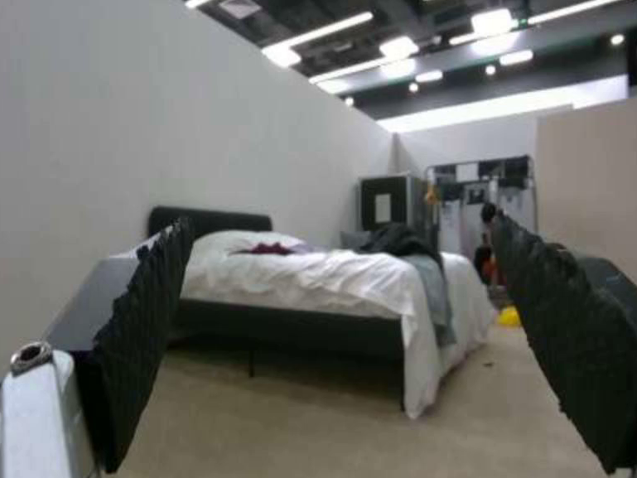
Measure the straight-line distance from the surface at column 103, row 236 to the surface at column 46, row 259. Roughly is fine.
0.4 m
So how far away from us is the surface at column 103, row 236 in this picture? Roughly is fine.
2.5 m
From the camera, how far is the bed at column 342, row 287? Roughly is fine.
2.0 m
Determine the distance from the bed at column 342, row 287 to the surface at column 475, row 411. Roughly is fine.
0.7 m
